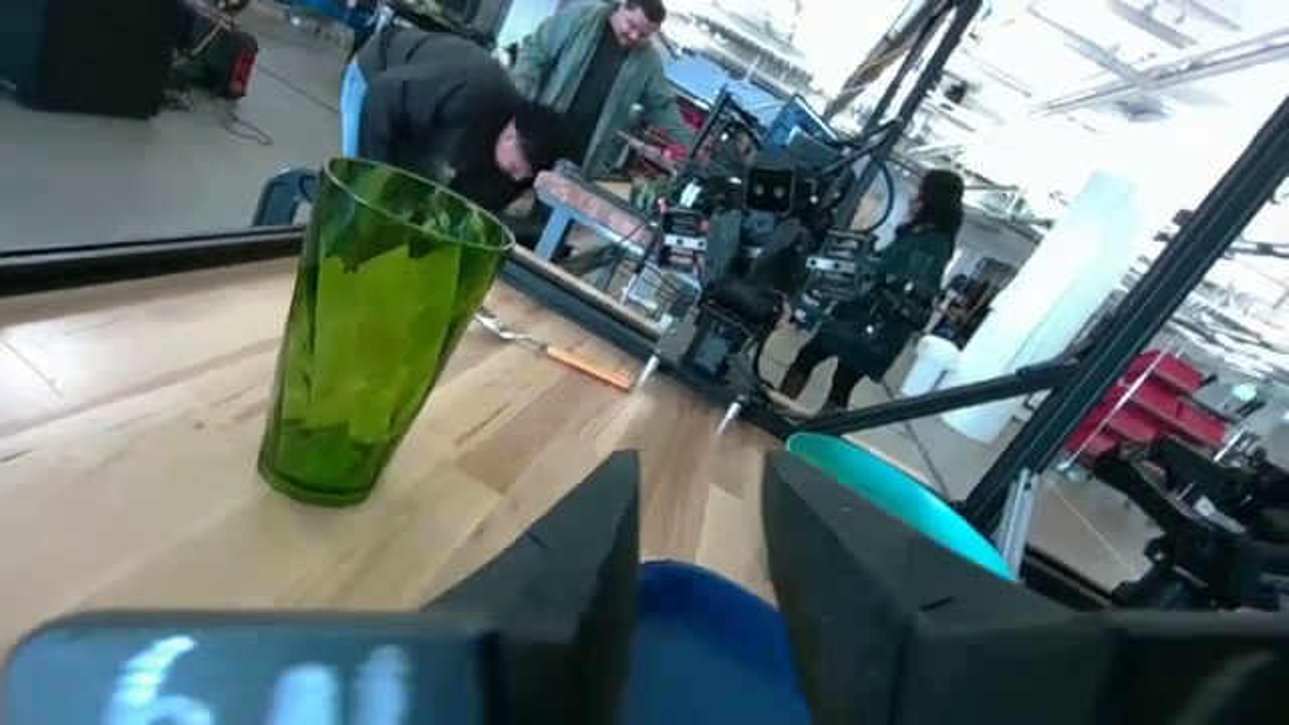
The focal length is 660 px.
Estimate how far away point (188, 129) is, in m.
3.304
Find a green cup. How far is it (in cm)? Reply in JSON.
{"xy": [405, 248], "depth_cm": 27.4}
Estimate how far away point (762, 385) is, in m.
0.783
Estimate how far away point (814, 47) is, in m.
4.443
